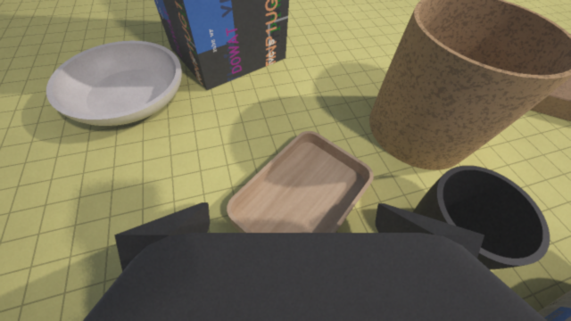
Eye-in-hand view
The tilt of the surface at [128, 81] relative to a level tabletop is 0°.
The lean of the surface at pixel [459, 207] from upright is 10°.
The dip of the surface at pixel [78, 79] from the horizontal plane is 49°.
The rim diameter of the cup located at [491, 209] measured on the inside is 4 centimeters.
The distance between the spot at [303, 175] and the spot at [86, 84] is 19 centimeters.
